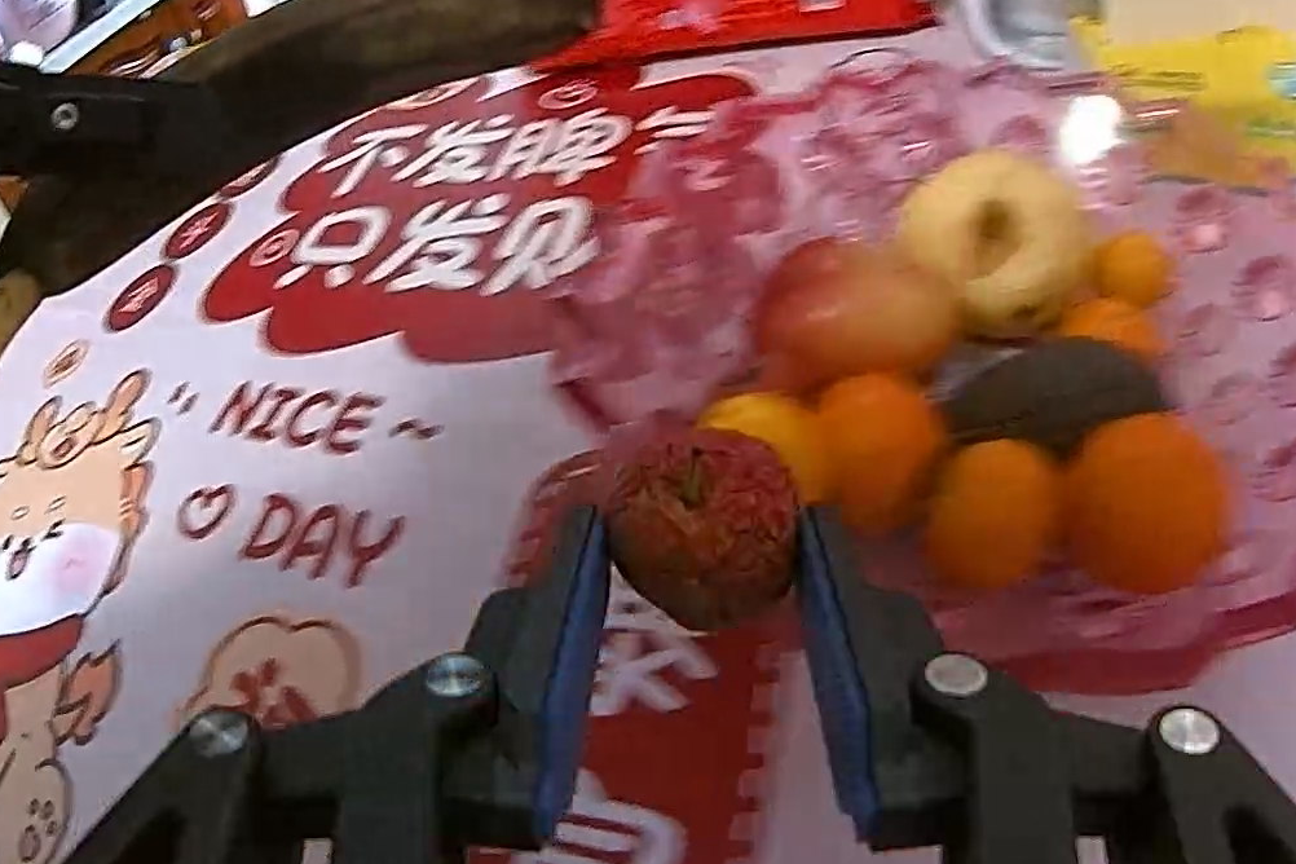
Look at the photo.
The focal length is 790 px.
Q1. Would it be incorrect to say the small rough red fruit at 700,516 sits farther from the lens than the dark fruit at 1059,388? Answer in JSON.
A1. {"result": "yes"}

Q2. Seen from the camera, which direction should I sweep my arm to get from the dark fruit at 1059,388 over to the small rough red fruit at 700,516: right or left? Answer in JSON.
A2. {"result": "left"}

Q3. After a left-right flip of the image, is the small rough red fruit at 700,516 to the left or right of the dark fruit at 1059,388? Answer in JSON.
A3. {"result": "right"}

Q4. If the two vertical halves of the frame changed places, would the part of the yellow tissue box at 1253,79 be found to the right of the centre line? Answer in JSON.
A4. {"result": "no"}

